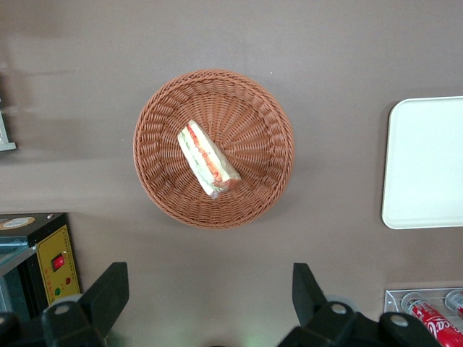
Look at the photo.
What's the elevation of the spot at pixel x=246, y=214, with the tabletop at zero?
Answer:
about 0.047 m
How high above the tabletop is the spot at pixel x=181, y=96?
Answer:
about 0.026 m
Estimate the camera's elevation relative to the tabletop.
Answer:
about 0.559 m
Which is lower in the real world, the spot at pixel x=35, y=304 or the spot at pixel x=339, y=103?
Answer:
the spot at pixel x=339, y=103
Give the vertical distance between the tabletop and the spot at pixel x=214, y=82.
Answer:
about 0.043 m
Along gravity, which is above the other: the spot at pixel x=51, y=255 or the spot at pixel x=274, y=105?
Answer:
the spot at pixel x=51, y=255
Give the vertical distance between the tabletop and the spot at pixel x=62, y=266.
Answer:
about 0.055 m
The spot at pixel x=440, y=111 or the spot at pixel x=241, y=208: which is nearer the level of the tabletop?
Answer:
the spot at pixel x=440, y=111
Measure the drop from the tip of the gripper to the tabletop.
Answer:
about 0.413 m
